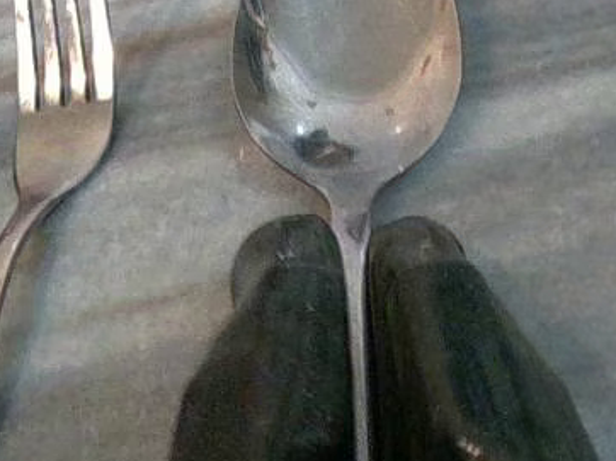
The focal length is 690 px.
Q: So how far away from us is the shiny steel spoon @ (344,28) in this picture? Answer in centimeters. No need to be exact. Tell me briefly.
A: Roughly 12 cm from the viewpoint.
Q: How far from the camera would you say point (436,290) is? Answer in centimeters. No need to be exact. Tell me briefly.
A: About 8 cm from the camera.
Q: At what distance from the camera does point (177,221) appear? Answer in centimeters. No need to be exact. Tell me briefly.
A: I'd say 11 cm.
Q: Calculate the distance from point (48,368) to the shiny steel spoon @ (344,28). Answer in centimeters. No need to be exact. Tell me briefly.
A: Looks like 7 cm.
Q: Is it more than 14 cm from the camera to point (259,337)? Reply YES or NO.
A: NO
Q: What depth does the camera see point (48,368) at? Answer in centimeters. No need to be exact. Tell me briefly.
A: Close to 10 cm.
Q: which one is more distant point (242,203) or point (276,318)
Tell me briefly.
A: That's point (242,203).
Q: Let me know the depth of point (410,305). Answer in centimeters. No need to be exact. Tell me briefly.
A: Maybe 8 cm.
